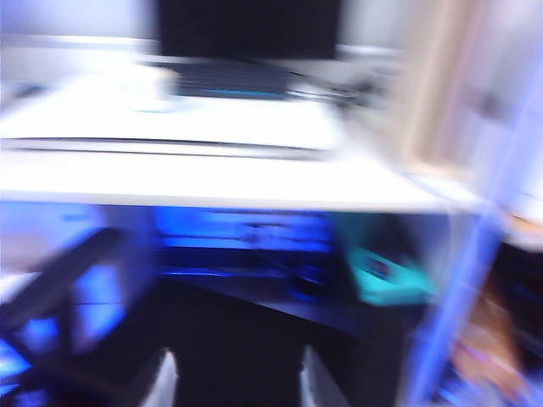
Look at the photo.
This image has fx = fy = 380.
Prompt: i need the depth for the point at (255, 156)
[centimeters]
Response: About 80.3 cm.

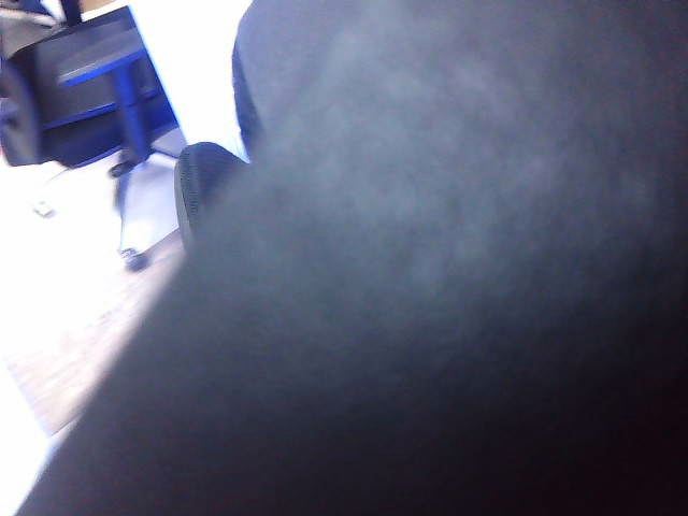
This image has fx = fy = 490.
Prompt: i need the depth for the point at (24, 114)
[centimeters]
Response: About 96.5 cm.

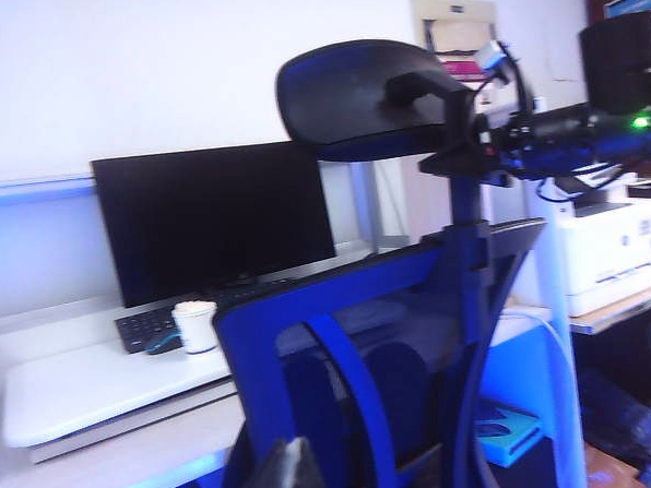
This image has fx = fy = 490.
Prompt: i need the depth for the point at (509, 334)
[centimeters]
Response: About 96.2 cm.

